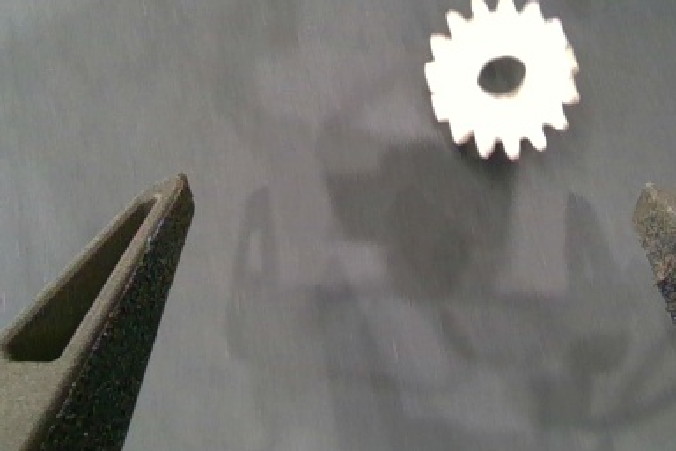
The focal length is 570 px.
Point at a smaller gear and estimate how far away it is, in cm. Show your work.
Position in the image: (500, 71)
Opposite edges: (432, 98), (572, 51)
Size in pixels = sqrt((572 - 432)^2 + (98 - 51)^2) = 148 px
Actual size ≈ 4.2 cm
Distance = focal length * actual size / size in pixels = 570 * 4.2 / 148 = 16.2 cm
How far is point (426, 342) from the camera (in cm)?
19.5
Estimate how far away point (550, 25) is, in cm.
16.1
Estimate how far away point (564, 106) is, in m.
0.187
